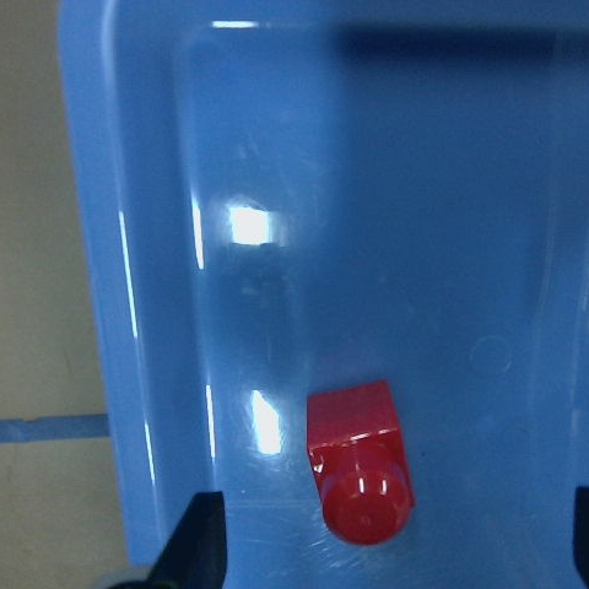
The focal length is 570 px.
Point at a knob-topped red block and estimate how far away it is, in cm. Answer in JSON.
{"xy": [355, 438], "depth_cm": 18.2}
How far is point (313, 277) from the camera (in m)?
0.20
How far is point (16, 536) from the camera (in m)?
0.23
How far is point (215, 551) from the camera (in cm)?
13.5
